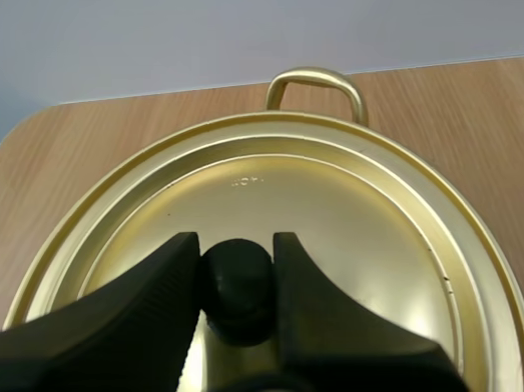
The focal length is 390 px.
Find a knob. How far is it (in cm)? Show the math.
Location: (238, 298)
Opposite edges: (236, 239), (236, 346)
Size in the image = 346 - 239 = 107 px
Actual size ≈ 3.0 cm
Distance from the camera = focal length * actual size / size in the image = 390 * 3.0 / 107 = 10.9 cm
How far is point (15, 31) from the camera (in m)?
0.30
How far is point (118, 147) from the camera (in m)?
0.31
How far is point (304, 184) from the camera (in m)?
0.17
